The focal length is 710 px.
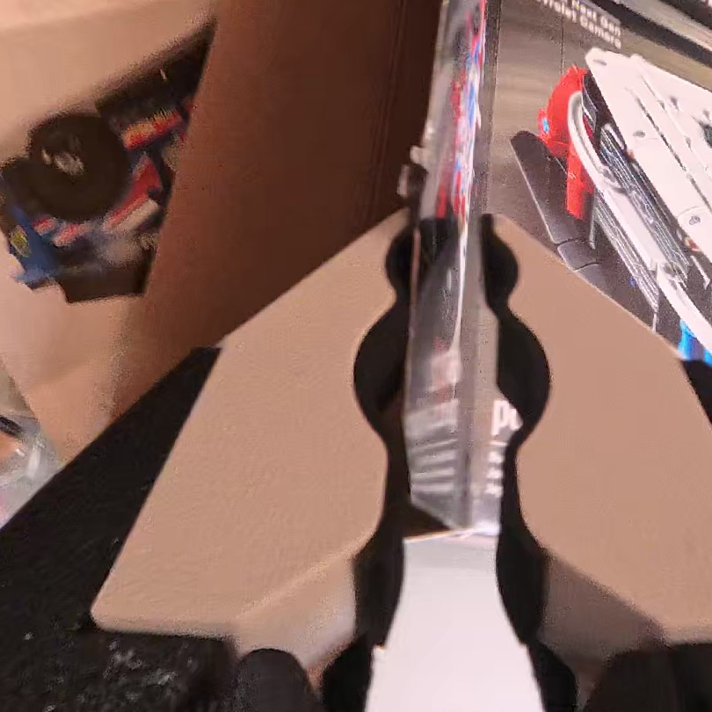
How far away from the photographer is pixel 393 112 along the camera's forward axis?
0.257m

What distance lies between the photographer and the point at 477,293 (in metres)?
0.127

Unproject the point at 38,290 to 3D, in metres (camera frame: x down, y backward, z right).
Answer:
(-0.022, -0.226, -0.092)

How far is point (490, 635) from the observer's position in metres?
0.296

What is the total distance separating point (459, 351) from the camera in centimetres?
12.5

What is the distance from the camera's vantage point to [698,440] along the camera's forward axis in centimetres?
7.9

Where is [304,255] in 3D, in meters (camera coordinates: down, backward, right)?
(-0.034, -0.234, -0.015)

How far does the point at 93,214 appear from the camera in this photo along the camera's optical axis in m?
0.239

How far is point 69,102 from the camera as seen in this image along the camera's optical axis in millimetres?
245

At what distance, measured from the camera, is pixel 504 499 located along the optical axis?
81 mm

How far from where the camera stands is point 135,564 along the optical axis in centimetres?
7.5

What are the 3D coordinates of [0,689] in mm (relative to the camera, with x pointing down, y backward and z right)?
(27, -67, -28)
